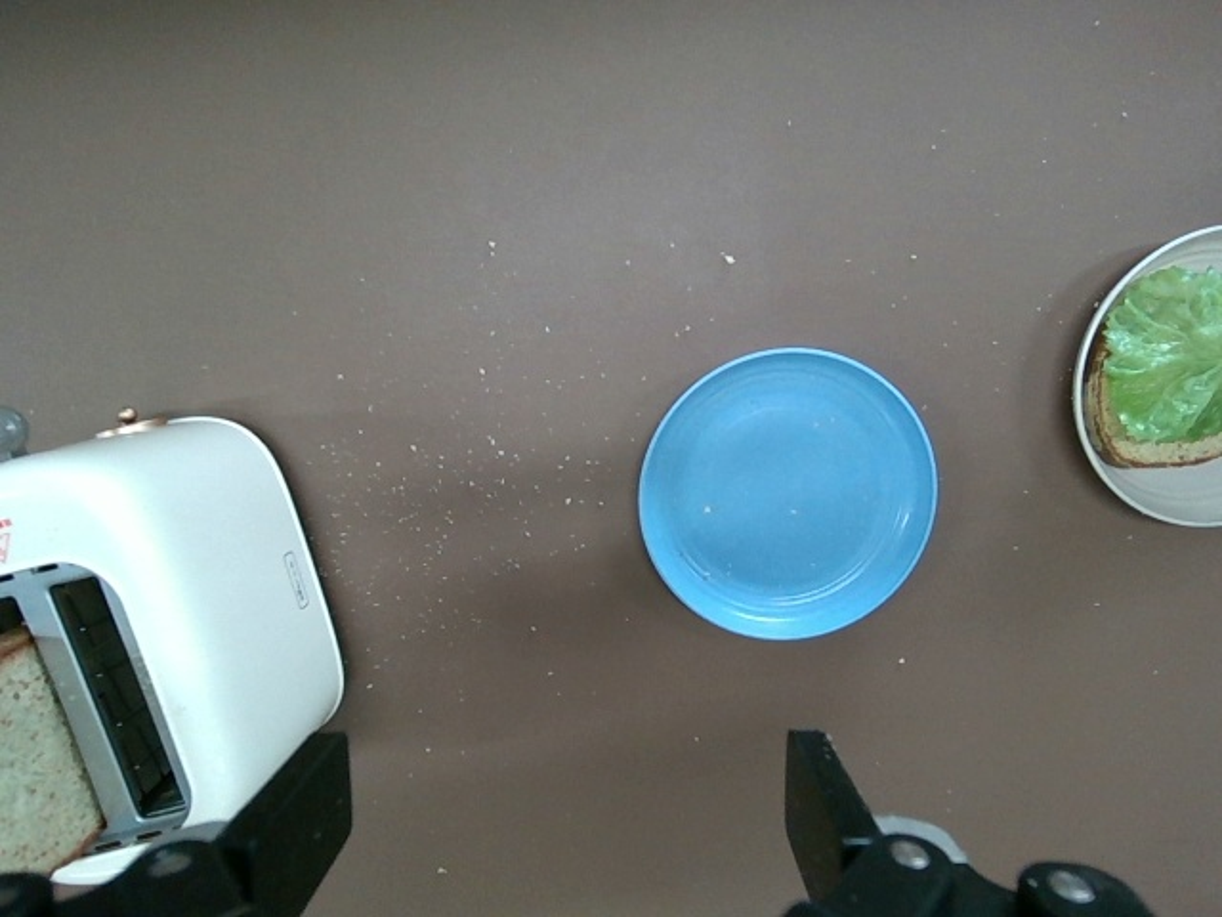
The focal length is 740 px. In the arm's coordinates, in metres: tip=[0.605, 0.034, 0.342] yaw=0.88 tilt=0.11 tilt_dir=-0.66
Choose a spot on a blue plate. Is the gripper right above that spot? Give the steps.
Blue plate: pixel (791, 472)
Going straight down, the gripper lands at: (600, 457)
Offset right in the picture ~ 0.129 m
Offset up in the picture ~ -0.014 m
Picture right, in the arm's axes = (cos(yaw), sin(yaw)) = (cos(0.88), sin(0.88)) = (0.637, 0.771)
Picture up, in the arm's axes = (-sin(yaw), cos(yaw)) = (-0.771, 0.637)
Move = offset right * picture right + offset up * picture up = 0.129 * (0.637, 0.771) + (-0.014) * (-0.771, 0.637) = (0.093, 0.091) m
Target = tip + move = (0.605, 0.034) + (0.093, 0.091) = (0.698, 0.125) m
Distance to move = sqrt(0.093**2 + 0.091**2) = 0.130 m
Lined up (within 0.02 m)? 0.130 >= 0.02, so no
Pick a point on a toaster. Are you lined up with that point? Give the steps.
Toaster: pixel (159, 574)
Going straight down, the gripper lands at: (600, 457)
Offset right in the picture ~ -0.211 m
Offset up in the picture ~ -0.023 m
Picture right, in the arm's axes = (cos(yaw), sin(yaw)) = (cos(0.88), sin(0.88)) = (0.637, 0.771)
Picture up, in the arm's axes = (-sin(yaw), cos(yaw)) = (-0.771, 0.637)
Move = offset right * picture right + offset up * picture up = -0.211 * (0.637, 0.771) + (-0.023) * (-0.771, 0.637) = (-0.117, -0.177) m
Target = tip + move = (0.605, 0.034) + (-0.117, -0.177) = (0.488, -0.143) m
Distance to move = sqrt((-0.117)**2 + (-0.177)**2) = 0.212 m
Lined up (within 0.02 m)? 0.212 >= 0.02, so no
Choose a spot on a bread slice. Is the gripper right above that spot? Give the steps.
Bread slice: pixel (48, 807)
Going straight down, the gripper lands at: (600, 457)
Offset right in the picture ~ -0.263 m
Offset up in the picture ~ -0.128 m
Picture right, in the arm's axes = (cos(yaw), sin(yaw)) = (cos(0.88), sin(0.88)) = (0.637, 0.771)
Picture up, in the arm's axes = (-sin(yaw), cos(yaw)) = (-0.771, 0.637)
Move = offset right * picture right + offset up * picture up = -0.263 * (0.637, 0.771) + (-0.128) * (-0.771, 0.637) = (-0.069, -0.284) m
Target = tip + move = (0.605, 0.034) + (-0.069, -0.284) = (0.536, -0.250) m
Distance to move = sqrt((-0.069)**2 + (-0.284)**2) = 0.292 m
Lined up (within 0.02 m)? 0.292 >= 0.02, so no
